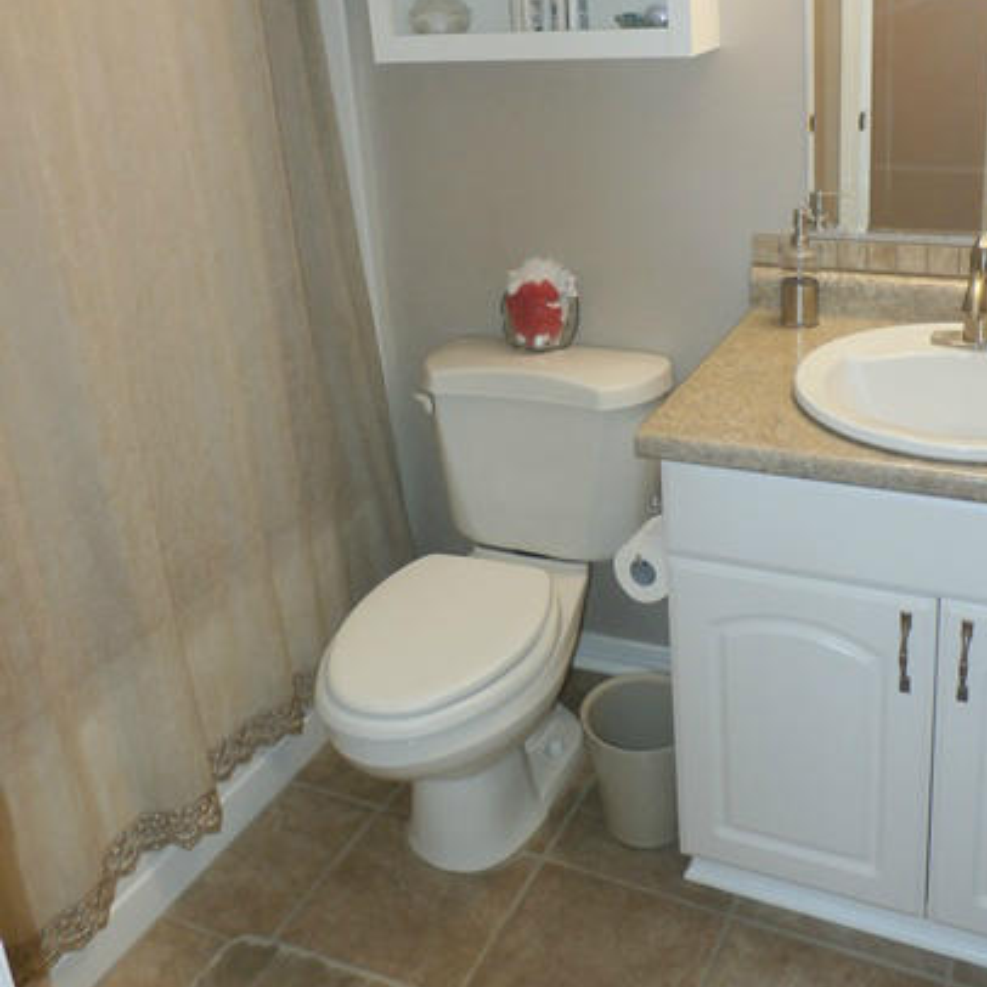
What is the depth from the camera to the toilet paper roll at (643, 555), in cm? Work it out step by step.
Edges: (649, 519), (656, 604)
Actual size across the line of sight: about 13.5 cm
Apparent size = sqrt((656 - 649)^2 + (604 - 519)^2) = 85 px
Focal length: about 1120 px
Depth = focal length * actual size / apparent size = 1120 * 13.5 / 85 = 177.9 cm
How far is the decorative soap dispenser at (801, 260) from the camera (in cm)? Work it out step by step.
Edges: (799, 207), (798, 329)
Actual size across the line of sight: about 20.2 cm
Apparent size = sqrt((799 - 798)^2 + (329 - 207)^2) = 122 px
Depth = focal length * actual size / apparent size = 1120 * 20.2 / 122 = 185.4 cm
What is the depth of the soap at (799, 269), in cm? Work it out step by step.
Edges: (799, 207), (798, 329)
Actual size across the line of sight: about 20.2 cm
Apparent size = sqrt((799 - 798)^2 + (329 - 207)^2) = 122 px
Depth = focal length * actual size / apparent size = 1120 * 20.2 / 122 = 185.4 cm
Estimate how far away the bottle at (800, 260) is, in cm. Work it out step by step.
Edges: (799, 207), (798, 328)
Actual size across the line of sight: about 20.1 cm
Apparent size = sqrt((799 - 798)^2 + (328 - 207)^2) = 121 px
Depth = focal length * actual size / apparent size = 1120 * 20.1 / 121 = 186.0 cm
